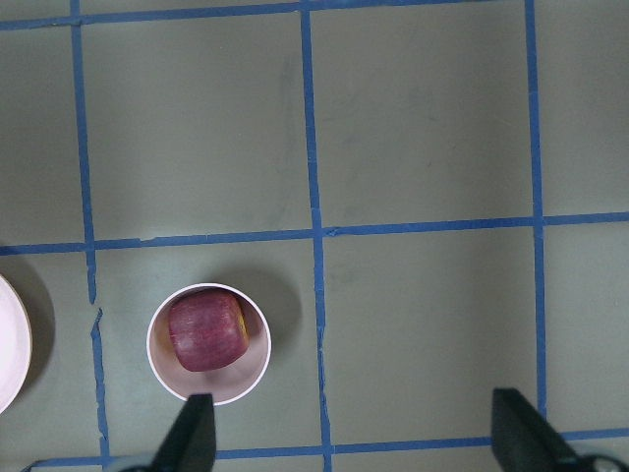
[INFO] camera-to-spot at (600, 308) distance: 48.9 cm
[INFO] est. distance the spot at (1, 203) to the spot at (600, 308): 65.3 cm
[INFO] the spot at (1, 203) distance from lens: 48.6 cm
